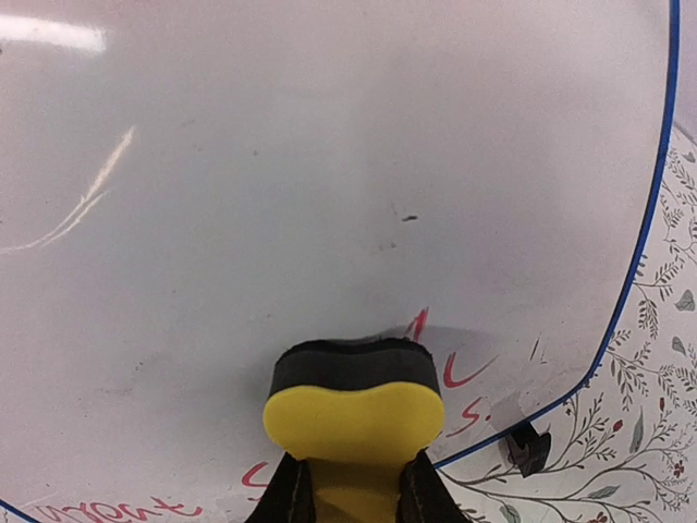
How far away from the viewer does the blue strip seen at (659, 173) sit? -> 9.6 centimetres
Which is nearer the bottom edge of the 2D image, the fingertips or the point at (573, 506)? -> the point at (573, 506)
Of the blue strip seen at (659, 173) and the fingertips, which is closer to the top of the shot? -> the blue strip seen at (659, 173)
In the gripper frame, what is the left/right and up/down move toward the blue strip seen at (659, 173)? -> 10.6 centimetres to the right / 7.4 centimetres up
